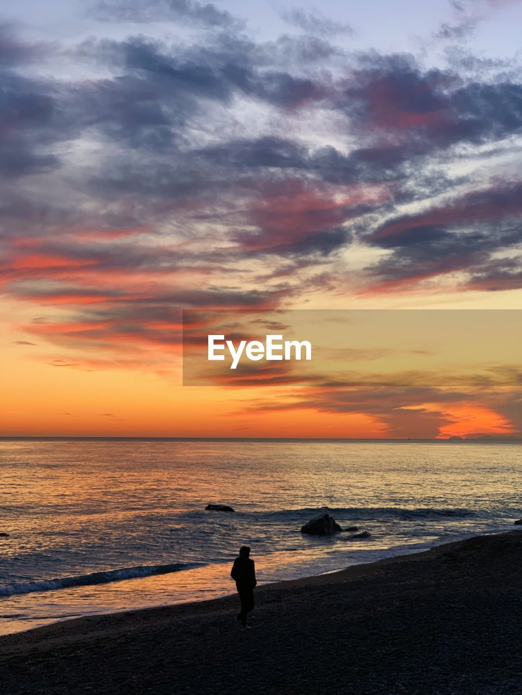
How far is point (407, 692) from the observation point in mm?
11680

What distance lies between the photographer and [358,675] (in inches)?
508

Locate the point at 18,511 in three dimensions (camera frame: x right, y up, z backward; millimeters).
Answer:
(-24328, -16464, -61250)

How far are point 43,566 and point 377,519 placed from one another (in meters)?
31.7

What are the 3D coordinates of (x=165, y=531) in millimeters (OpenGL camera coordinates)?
(-7564, -14590, -48344)

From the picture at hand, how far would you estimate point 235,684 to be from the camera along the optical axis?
12.9 m

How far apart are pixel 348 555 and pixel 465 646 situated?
2419cm

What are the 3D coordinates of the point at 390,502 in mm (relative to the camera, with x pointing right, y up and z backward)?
(15230, -18231, -71625)

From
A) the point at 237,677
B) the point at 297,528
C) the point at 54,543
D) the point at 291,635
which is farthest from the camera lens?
the point at 297,528

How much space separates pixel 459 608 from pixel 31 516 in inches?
1912

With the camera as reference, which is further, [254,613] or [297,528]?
[297,528]

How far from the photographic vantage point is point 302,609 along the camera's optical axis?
66.6 feet

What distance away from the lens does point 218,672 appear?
45.3 ft

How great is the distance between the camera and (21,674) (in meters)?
15.1

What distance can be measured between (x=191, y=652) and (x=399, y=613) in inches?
247

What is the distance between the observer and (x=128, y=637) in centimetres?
1816

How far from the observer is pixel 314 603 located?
21.4m

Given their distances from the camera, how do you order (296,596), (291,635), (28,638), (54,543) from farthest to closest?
(54,543) > (296,596) > (28,638) > (291,635)

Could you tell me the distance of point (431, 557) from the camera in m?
32.7

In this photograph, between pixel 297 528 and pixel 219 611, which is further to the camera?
pixel 297 528

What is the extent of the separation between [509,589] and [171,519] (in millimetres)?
38820

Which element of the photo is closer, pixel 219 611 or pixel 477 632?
pixel 477 632

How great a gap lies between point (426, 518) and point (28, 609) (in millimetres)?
40686
